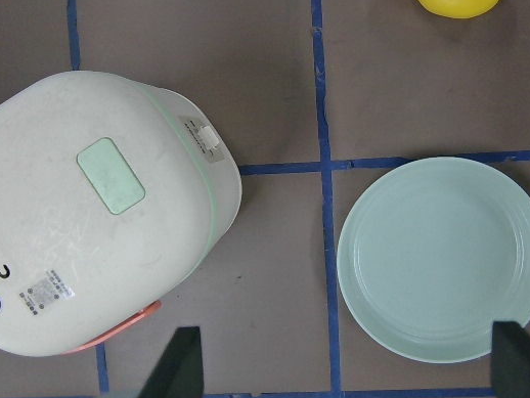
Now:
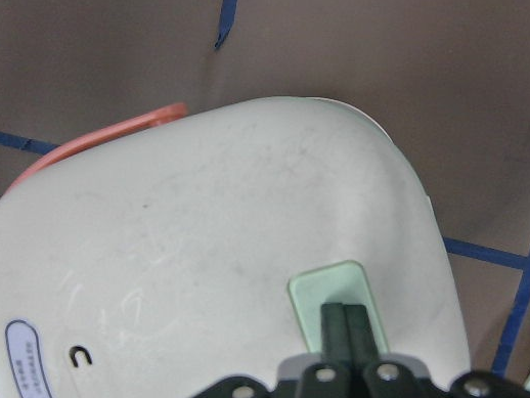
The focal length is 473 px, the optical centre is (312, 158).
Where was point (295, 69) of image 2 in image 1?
[130, 79]
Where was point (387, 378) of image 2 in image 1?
on the gripper
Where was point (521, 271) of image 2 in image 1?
[319, 172]
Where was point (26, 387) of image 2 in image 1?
out of view
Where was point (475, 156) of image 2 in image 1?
[263, 103]
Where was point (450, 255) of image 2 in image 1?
[270, 175]
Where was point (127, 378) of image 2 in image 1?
[7, 240]
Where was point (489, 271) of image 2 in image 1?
[299, 179]
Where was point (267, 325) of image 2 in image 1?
[71, 184]
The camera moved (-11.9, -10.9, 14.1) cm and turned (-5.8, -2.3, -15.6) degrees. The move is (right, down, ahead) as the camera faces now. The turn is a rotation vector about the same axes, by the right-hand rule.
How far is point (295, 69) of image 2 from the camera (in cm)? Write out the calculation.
In image 1: (130, 79)
Lens distortion: small
With the camera's turn undone = (130, 79) rotated by (5.8, 2.3, 15.6) degrees = (181, -14)
Parallax in x = 181 − 295 = -114 px
Pixels from centre = 181 − 312 = -131 px
Depth = (focal length × move right − pixels from centre × move ahead) / parallax = (473 × (-11.9) − (-131) × 14.1) / (-114) = (-5628.7 − (-1847.1)) / (-114) = -3781.6 / (-114) = 33.2 cm
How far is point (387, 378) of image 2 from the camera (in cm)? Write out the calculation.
In image 1: it moves with the camera, so can't triangulate
Estimated depth ≈ 11.2 cm
